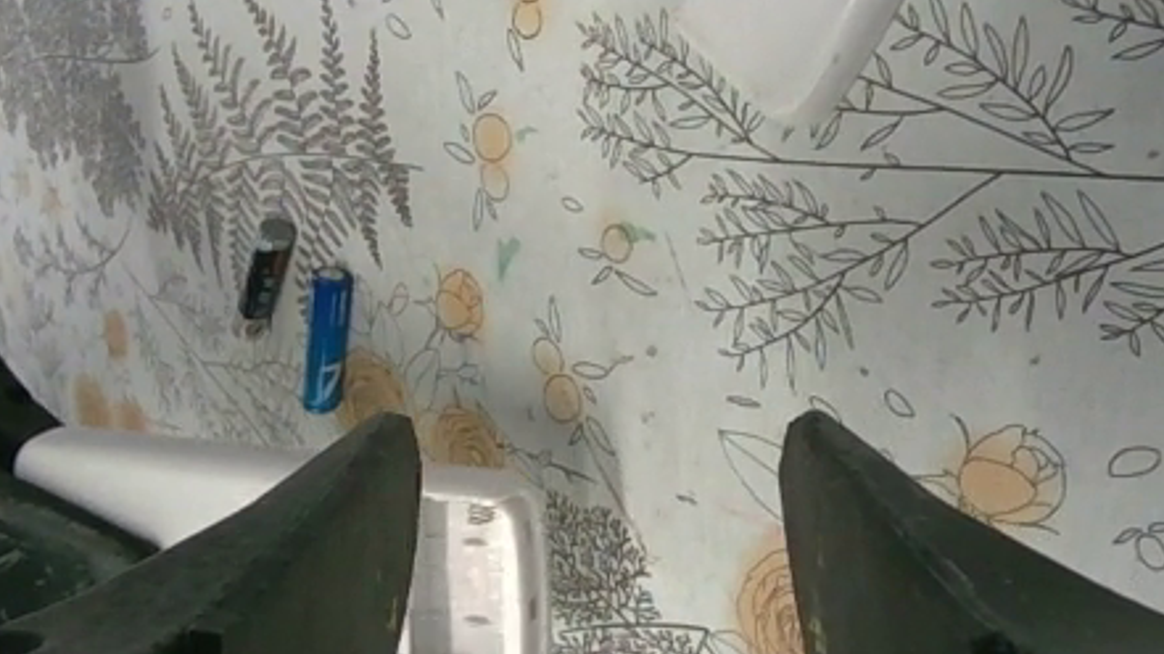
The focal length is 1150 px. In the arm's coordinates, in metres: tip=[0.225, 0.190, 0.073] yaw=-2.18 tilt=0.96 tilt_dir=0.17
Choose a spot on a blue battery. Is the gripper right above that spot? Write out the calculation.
Blue battery: pixel (333, 283)
Where the gripper would land: (884, 330)
Gap right in the image ≈ -0.162 m
Gap up in the image ≈ -0.017 m, ignoring height (the point only appears above the landing spot because of the viewpoint)
Image right, in the arm's axes = (cos(yaw), sin(yaw)) = (cos(-2.18), sin(-2.18)) = (-0.572, -0.820)
Image up, in the arm's axes = (-sin(yaw), cos(yaw)) = (0.820, -0.572)
Move = gap right · image right + gap up · image up = -0.162 · (-0.572, -0.820) + (-0.017) · (0.820, -0.572) = (0.079, 0.143) m
Goal = tip + move = (0.225, 0.190) + (0.079, 0.143) = (0.304, 0.333) m
Length of the move = √(0.079² + 0.143²) = 0.163 m
Lined up (within 0.02 m)? 0.163 ≥ 0.02, so no
